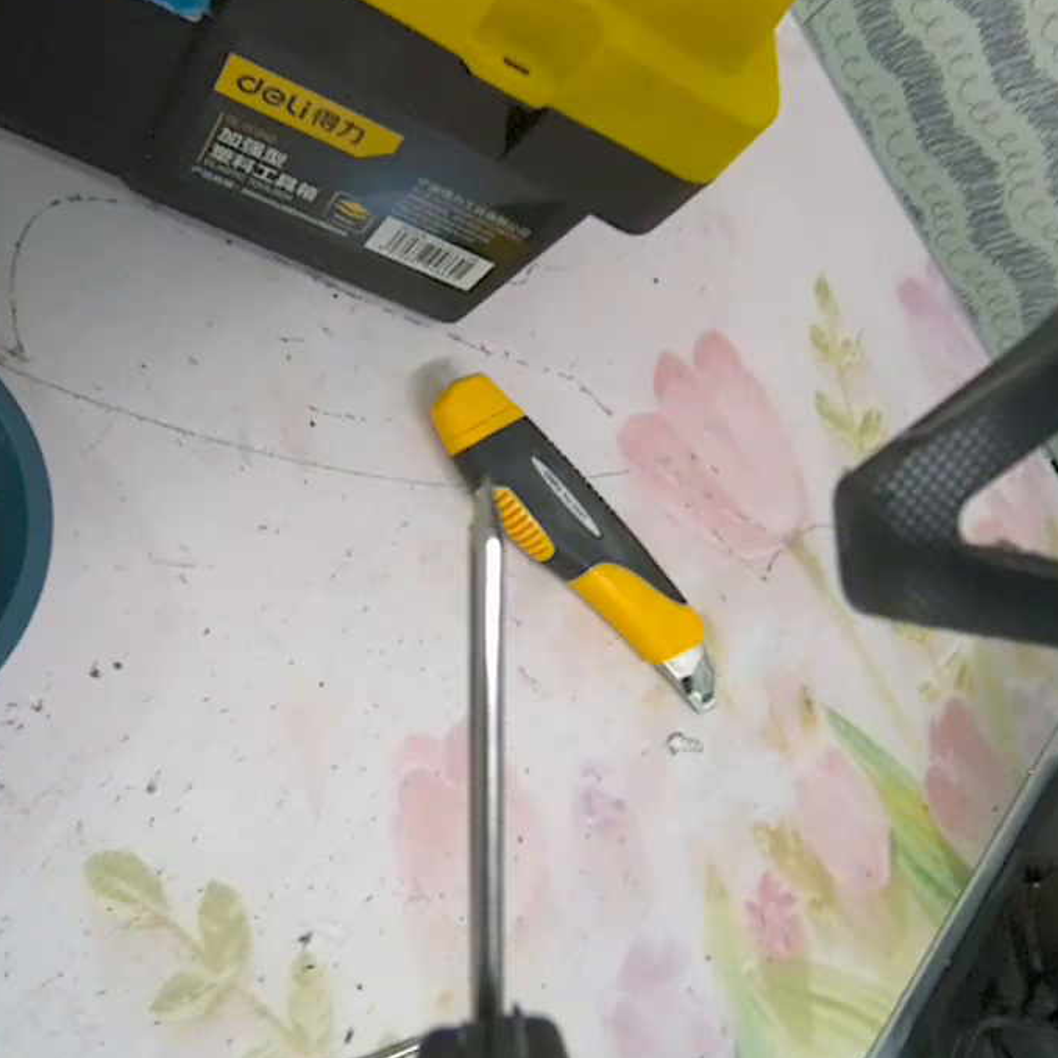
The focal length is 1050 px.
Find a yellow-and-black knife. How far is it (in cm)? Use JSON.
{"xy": [560, 525], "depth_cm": 38.4}
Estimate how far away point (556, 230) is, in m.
0.347
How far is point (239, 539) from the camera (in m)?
0.336
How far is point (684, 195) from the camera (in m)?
0.308
